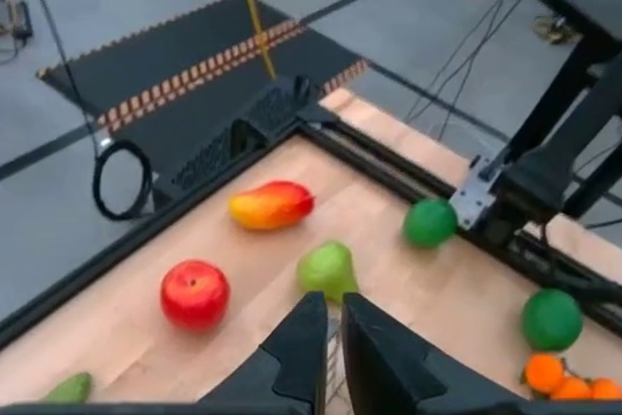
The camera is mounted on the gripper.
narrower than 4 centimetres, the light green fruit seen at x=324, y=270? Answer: nope
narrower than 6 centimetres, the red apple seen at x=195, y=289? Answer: nope
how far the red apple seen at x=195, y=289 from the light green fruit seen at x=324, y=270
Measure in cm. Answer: 15.5 centimetres
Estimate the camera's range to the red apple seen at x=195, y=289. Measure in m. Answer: 0.470 metres
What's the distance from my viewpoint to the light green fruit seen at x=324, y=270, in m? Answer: 0.528 metres
